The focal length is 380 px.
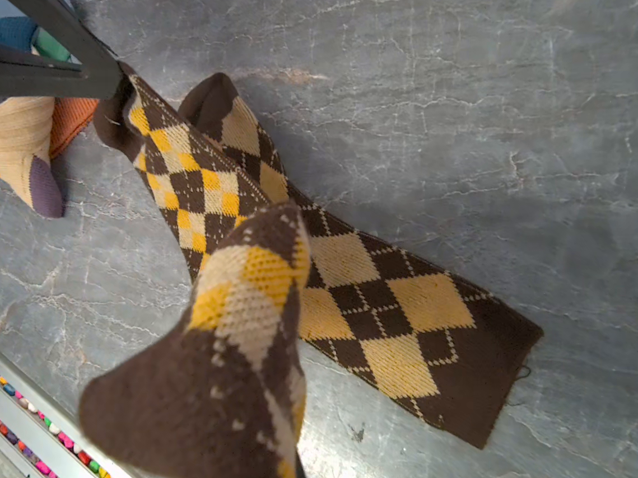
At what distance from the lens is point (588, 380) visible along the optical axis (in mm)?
212

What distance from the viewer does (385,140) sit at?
0.840 feet

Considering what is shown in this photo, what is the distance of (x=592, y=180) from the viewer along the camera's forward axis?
229 mm

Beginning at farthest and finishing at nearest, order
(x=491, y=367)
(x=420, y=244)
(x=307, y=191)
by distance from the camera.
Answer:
1. (x=307, y=191)
2. (x=420, y=244)
3. (x=491, y=367)

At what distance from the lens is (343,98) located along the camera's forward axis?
10.54 inches

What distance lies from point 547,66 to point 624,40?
0.036 meters

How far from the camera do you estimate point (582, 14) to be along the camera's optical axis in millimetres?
246

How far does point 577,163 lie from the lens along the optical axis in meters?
0.232

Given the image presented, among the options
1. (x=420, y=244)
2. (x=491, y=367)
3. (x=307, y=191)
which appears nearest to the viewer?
(x=491, y=367)

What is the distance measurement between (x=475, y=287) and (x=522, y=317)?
0.087 ft

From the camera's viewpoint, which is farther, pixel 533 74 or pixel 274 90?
pixel 274 90

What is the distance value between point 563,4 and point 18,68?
28.7 cm

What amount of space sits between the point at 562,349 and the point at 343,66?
0.675ft

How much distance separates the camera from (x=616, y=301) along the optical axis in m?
0.216

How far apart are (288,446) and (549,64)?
25.5 centimetres

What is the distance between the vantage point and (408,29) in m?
0.266

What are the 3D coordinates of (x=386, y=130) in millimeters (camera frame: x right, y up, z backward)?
(41, 65, -257)

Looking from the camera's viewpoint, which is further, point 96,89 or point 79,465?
point 79,465

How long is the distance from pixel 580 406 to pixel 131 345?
280 mm

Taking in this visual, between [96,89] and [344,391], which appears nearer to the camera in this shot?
[96,89]

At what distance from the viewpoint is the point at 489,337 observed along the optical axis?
8.49 inches

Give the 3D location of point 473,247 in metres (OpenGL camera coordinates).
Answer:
(0.086, -0.005, -0.234)

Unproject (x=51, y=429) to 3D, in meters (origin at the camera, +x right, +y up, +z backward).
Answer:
(-0.223, -0.147, -0.276)
